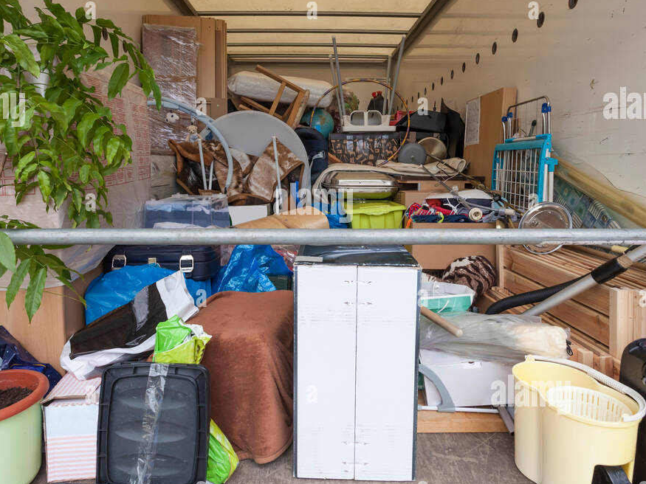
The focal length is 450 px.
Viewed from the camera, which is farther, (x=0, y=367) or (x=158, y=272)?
(x=158, y=272)

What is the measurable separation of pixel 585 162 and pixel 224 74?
3.29 meters

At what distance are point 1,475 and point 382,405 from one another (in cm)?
113

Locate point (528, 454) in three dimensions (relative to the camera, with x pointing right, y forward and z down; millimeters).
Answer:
(646, 1434, 673)

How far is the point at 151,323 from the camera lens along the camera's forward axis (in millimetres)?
1715

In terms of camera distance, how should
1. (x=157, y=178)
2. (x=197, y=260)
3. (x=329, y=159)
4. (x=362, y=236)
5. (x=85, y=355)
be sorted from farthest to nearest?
(x=329, y=159) → (x=157, y=178) → (x=197, y=260) → (x=85, y=355) → (x=362, y=236)

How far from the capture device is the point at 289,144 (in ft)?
13.0

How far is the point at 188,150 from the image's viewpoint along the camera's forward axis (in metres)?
3.77

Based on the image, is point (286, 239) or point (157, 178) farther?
point (157, 178)

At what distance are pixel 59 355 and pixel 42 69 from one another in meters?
1.13

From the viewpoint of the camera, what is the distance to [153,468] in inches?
52.6

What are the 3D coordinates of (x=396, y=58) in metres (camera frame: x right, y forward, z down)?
(0.96, 5.94, -2.44)

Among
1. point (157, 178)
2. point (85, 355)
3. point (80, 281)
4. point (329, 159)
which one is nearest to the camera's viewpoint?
point (85, 355)

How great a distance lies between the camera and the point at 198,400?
52.1 inches

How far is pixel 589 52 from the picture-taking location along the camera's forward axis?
2439 mm

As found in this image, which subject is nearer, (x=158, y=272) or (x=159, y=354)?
(x=159, y=354)

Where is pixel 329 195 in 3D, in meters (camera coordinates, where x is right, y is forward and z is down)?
(0.05, 3.81, -0.40)

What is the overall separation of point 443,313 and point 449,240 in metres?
1.00

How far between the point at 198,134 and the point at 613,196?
124 inches

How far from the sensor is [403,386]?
1.39 metres

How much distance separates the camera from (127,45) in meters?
1.41

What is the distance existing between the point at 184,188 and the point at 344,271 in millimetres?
2798

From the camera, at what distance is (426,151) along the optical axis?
4611mm
